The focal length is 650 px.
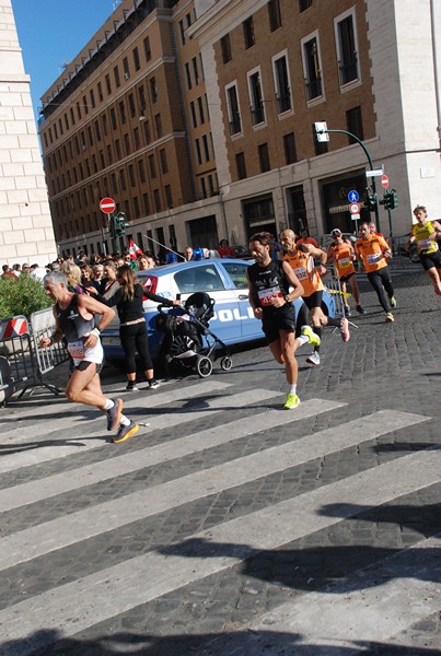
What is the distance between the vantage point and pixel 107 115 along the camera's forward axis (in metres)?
63.7

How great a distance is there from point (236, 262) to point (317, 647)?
8.33 m

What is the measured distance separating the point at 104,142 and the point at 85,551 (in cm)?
6608

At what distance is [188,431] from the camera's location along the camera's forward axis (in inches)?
250

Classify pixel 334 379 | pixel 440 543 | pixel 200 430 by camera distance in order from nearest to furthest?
pixel 440 543
pixel 200 430
pixel 334 379

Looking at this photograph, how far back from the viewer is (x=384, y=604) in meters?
3.01

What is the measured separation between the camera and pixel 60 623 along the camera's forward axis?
3213 millimetres

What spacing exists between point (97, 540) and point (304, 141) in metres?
34.2

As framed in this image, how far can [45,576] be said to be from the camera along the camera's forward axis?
3756 millimetres

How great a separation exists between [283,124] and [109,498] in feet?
116

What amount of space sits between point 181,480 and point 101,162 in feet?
219

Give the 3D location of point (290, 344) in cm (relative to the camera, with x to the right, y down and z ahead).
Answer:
(74, 18, 684)

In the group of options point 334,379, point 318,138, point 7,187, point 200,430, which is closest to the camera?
point 200,430

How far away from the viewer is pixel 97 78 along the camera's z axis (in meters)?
64.2

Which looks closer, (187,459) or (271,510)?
(271,510)

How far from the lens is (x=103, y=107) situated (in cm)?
6412

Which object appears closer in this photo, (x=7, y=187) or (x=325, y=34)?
(x=7, y=187)

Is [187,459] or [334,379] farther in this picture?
[334,379]

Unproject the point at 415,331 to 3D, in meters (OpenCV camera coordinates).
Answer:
(3.03, 0.06, 10.07)

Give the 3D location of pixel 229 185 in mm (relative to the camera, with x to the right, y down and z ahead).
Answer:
(586, -9555, 43312)

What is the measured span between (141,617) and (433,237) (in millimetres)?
9752

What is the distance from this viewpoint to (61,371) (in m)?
11.2

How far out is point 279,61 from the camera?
121 feet
